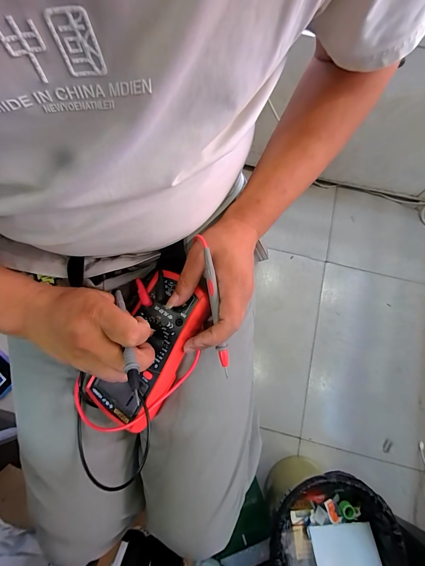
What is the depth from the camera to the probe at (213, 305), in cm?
29.7
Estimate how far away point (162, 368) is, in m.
0.311
